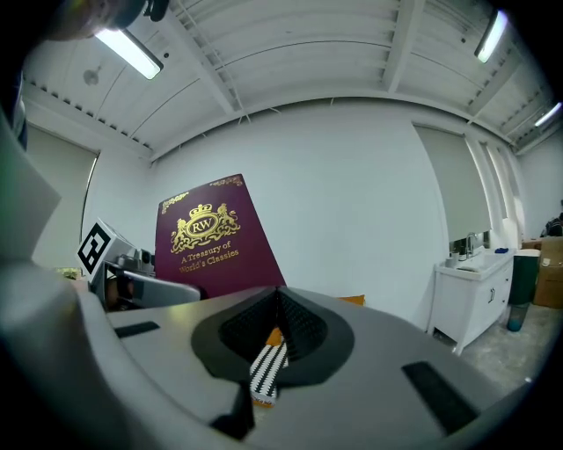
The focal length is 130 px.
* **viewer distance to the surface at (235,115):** 1346 millimetres.
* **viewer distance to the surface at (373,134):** 1053 millimetres.
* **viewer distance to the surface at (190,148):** 1617 millimetres.
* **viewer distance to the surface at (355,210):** 1029 millimetres.
